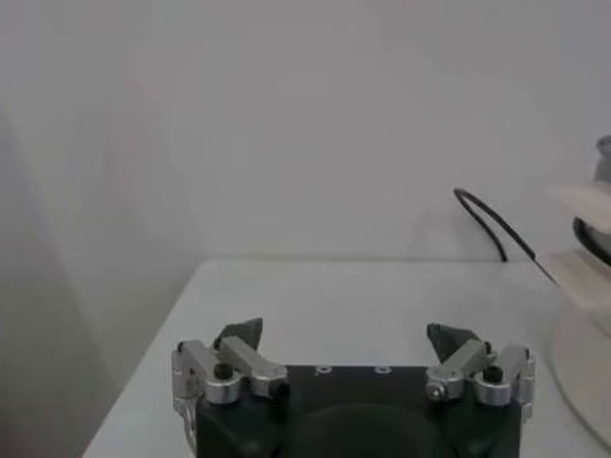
Prompt: Which object lies further away from the lens, the spot at (67, 373) or the spot at (606, 90)?
Response: the spot at (67, 373)

Prompt: What's the range from the camera to the spot at (426, 317) (centimeters)?
Response: Roughly 46.1 centimeters from the viewpoint.

Prompt: distance from the spot at (67, 373) to the spot at (426, 317) (centimeters)?
Response: The distance is about 57.4 centimeters.

